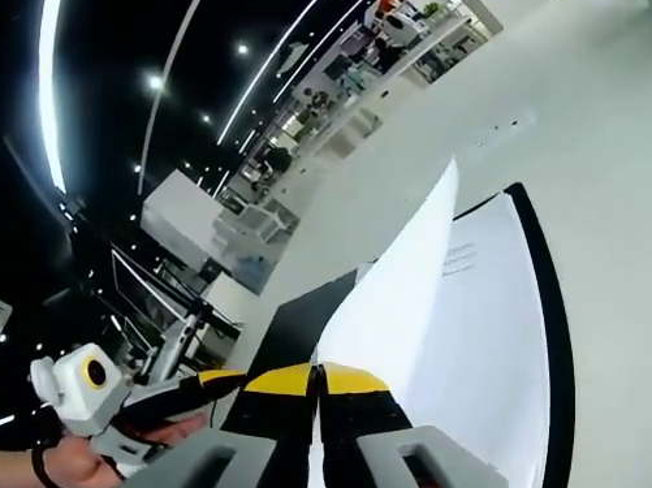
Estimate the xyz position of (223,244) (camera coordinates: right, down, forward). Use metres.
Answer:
(-1.666, -0.002, 4.254)

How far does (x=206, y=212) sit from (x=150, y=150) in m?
1.471

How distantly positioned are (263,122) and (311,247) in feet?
17.073

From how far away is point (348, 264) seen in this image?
43.1 centimetres

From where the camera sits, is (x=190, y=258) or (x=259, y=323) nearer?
(x=259, y=323)

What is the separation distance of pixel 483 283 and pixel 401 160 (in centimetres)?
40.2

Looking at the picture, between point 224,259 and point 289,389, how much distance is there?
439.1cm

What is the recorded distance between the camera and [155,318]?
2.191 ft

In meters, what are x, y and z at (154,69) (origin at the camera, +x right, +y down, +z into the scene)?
(-1.960, -2.054, 2.254)

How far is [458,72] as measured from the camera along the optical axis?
609 millimetres

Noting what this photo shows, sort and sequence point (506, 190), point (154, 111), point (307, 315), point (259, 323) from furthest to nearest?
point (154, 111) → point (259, 323) → point (307, 315) → point (506, 190)

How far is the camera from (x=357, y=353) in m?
0.126

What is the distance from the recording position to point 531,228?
183 mm

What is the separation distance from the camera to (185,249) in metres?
4.234

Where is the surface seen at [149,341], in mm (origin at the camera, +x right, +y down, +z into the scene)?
(-950, 530, 1195)

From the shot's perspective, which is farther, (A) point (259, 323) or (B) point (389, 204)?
(A) point (259, 323)

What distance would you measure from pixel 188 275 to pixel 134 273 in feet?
15.240

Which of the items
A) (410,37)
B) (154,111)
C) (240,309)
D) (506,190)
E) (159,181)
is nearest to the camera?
(506,190)

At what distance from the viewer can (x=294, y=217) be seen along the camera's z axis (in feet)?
10.964

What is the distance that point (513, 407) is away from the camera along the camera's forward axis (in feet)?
0.350

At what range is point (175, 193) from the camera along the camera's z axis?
4.286 metres

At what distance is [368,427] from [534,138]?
0.333m

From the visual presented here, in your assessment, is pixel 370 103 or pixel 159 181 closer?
pixel 370 103
